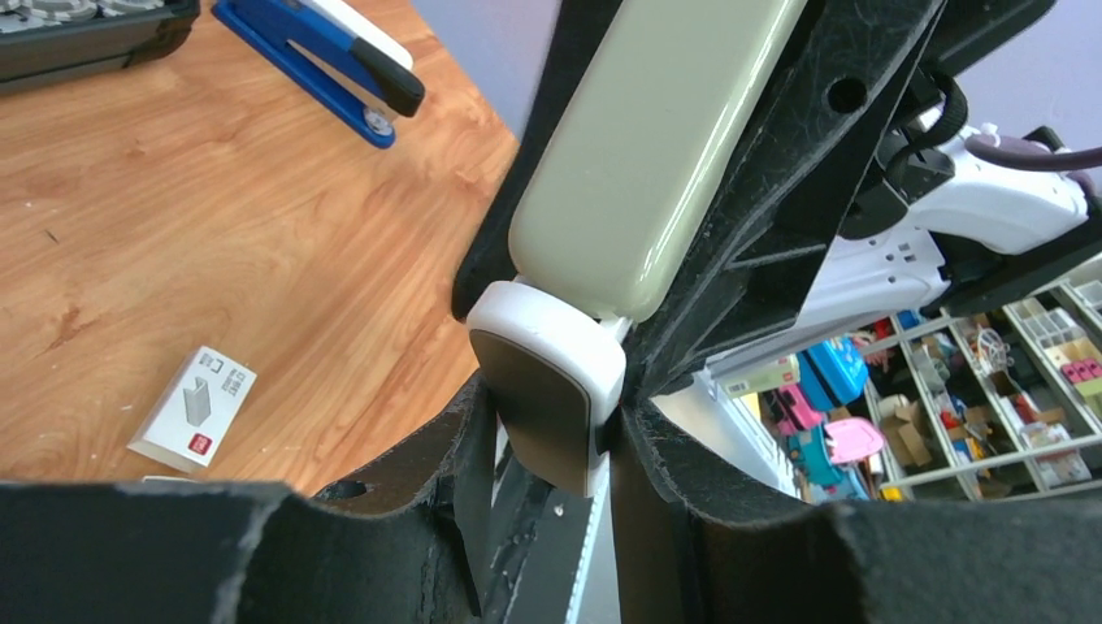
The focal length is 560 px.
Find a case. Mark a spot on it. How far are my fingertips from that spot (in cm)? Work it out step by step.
Where the fingertips would meet: at (555, 383), depth ≈ 14.9 cm
Case: at (832, 364), depth ≈ 275.3 cm
Forward = object depth − fingertip depth = 275.3 − 14.9 = 260.4 cm
Right of the fingertips ≈ 133.6 cm
Down from the fingertips ≈ 21.5 cm
Distance = √(forward² + right² + down²) = √(260.4² + 133.6² + 21.5²) = 293.5 cm
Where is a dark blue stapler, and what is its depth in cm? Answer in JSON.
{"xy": [311, 35], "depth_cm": 40.8}
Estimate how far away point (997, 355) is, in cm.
374.1
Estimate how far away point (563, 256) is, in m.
0.098
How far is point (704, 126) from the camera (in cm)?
9.6
